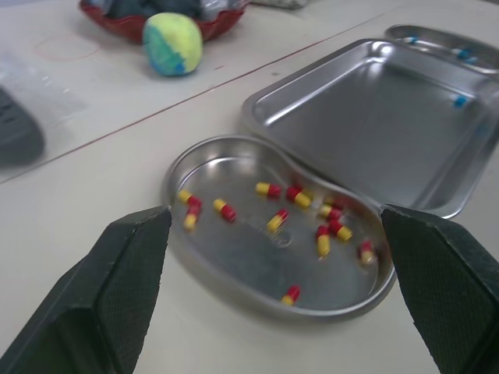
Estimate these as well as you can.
I want the one farther from the camera, the green-yellow ball or the red-yellow capsule seen at <277, 220>.
=> The green-yellow ball
What's the biggest dimension of the tray seen at <252, 265>, in cm? No need to be exact. Say it as you would aloud.
=> Seventeen centimetres
Depth estimate for the tray seen at <252, 265>, please. Report lengths in cm. No need to be exact. Say it as you would aloud.
=> Twenty-one centimetres
Between the green-yellow ball seen at <172, 35> and the tray seen at <252, 265>, how far is it, in cm? No need to be exact. Say it as you would aloud.
=> Twenty-seven centimetres
